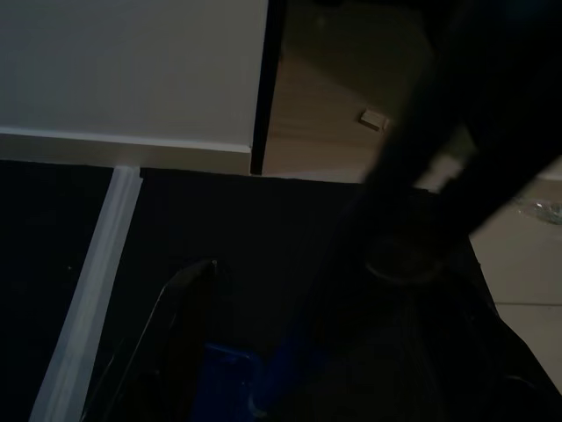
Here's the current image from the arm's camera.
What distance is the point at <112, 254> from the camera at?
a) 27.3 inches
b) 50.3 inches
a)
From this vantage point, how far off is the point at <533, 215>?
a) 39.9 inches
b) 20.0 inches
a)
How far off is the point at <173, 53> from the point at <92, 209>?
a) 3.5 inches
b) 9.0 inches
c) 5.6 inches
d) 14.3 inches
d)
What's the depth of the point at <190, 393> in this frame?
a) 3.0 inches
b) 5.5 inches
a)
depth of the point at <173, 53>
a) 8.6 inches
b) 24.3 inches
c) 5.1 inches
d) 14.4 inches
b)
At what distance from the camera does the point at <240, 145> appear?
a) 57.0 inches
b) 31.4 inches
b)
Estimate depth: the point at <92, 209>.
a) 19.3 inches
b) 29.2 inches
b)
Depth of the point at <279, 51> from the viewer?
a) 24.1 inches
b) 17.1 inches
a)
